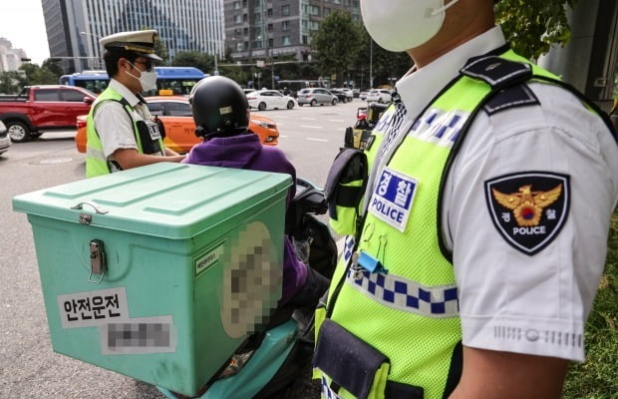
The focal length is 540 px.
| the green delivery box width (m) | 0.54 |
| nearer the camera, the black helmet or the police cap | black helmet |
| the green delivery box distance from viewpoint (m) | 1.20 |
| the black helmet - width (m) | 0.23 |
